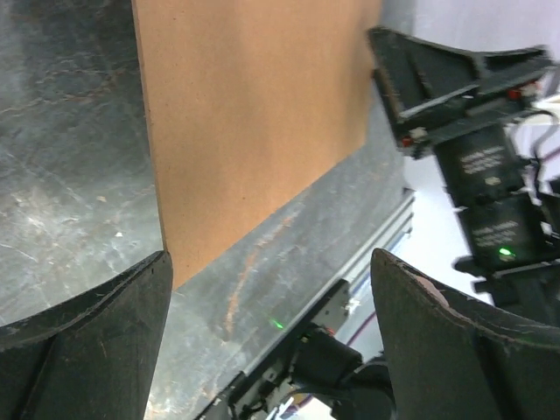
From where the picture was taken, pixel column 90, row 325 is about 8.1 centimeters away.
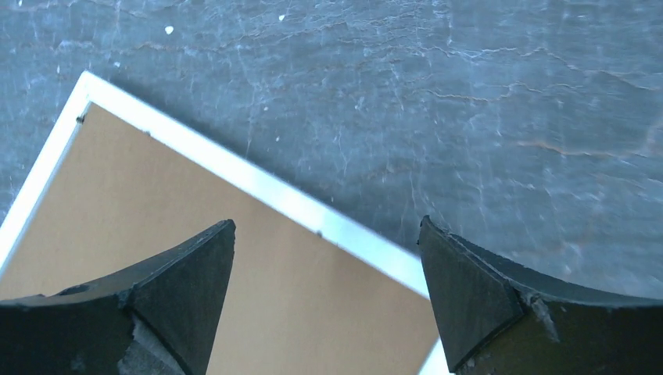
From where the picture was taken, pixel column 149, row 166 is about 25.7 centimeters away.
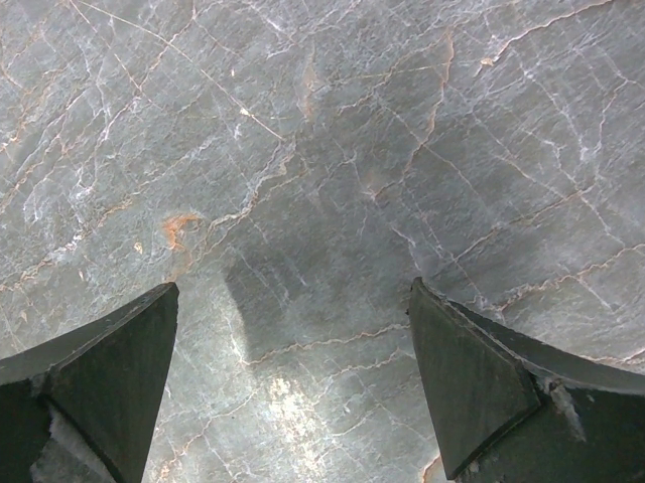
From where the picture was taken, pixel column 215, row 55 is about 17.2 centimeters away.
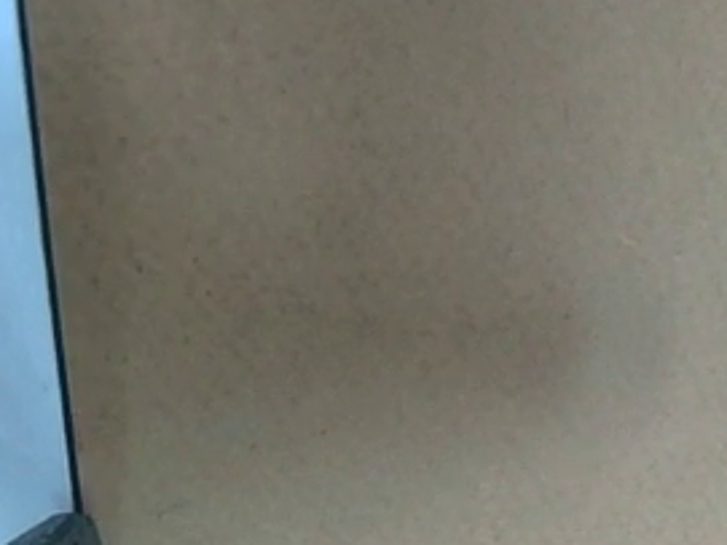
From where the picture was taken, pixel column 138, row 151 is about 15.2 centimeters away.
